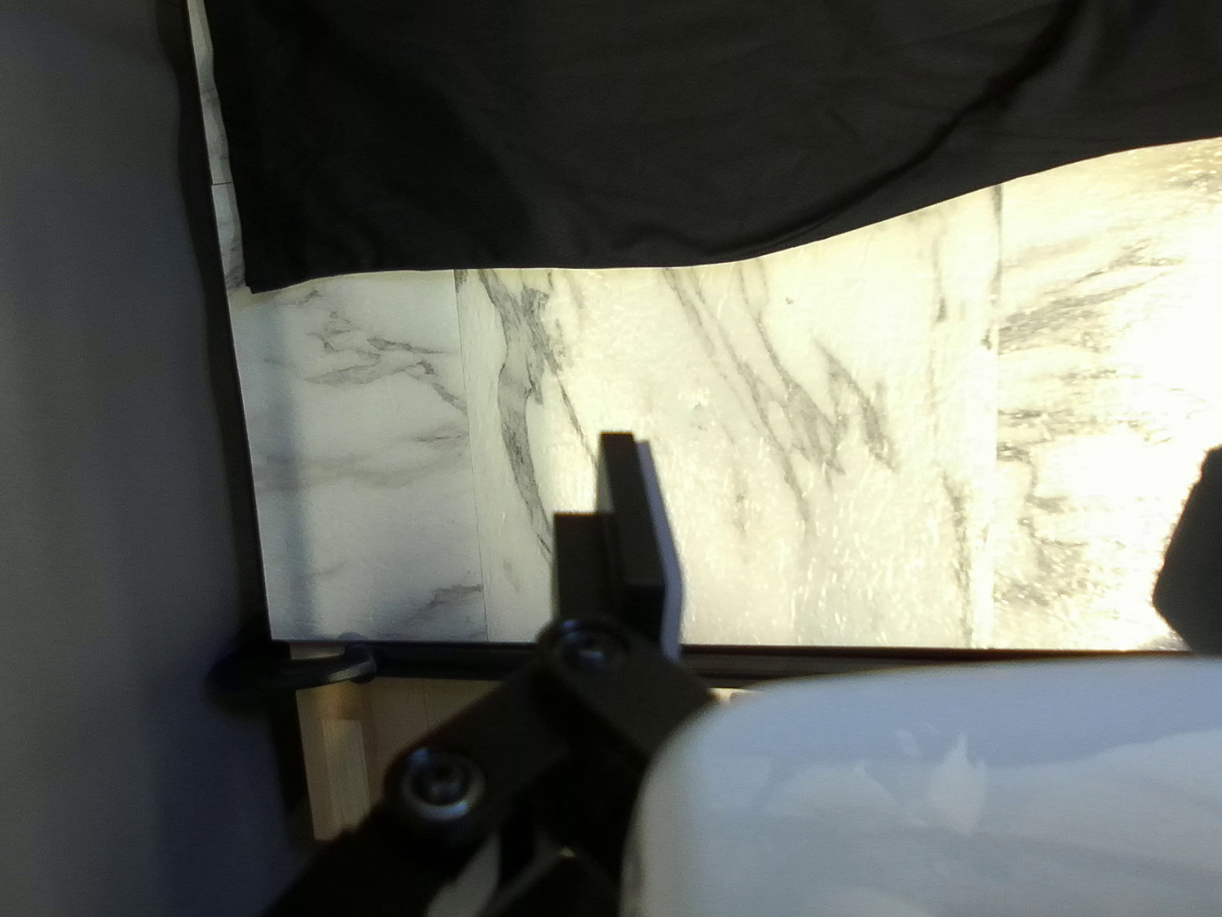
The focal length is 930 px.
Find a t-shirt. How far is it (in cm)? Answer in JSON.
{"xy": [724, 128], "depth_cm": 51.8}
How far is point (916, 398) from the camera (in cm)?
52.4
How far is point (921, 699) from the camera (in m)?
0.07
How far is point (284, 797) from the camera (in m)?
0.71
